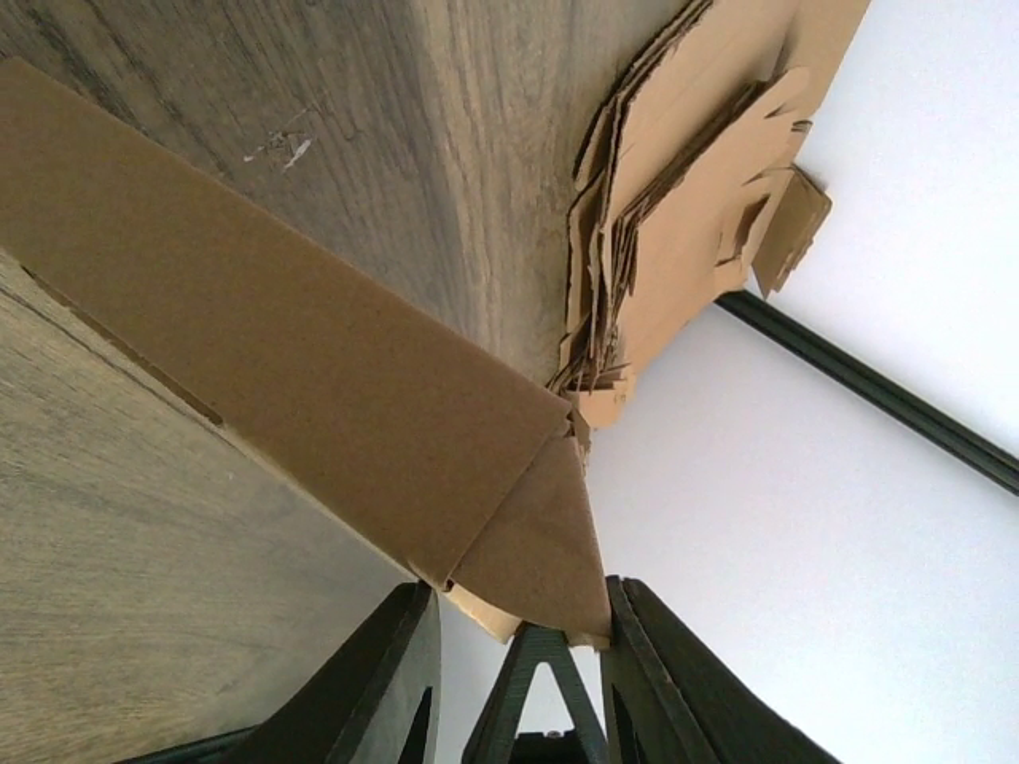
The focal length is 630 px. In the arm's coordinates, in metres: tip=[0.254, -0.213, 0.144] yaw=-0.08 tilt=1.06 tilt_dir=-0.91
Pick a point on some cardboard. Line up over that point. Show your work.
Cardboard: at (419, 438)
Going straight down, the gripper lands at: (18, 178)
Gap right in the image ≈ 0.009 m
Gap up in the image ≈ 0.016 m (measured parallel to the ground, though from here the point appears below the landing spot)
Image right, in the arm's axes = (cos(yaw), sin(yaw)) = (cos(-0.08), sin(-0.08)) = (0.997, -0.080)
Image up, in the arm's axes = (-sin(yaw), cos(yaw)) = (0.080, 0.997)
Move = gap right × image right + gap up × image up = 0.009 × (0.997, -0.080) + 0.016 × (0.080, 0.997) = (0.010, 0.015) m
New position = tip + move = (0.254, -0.213) + (0.010, 0.015) = (0.264, -0.198) m
Distance to move = √(0.010² + 0.015²) = 0.018 m
Lined up already (within 0.02 m)? 0.018 < 0.02, so yes
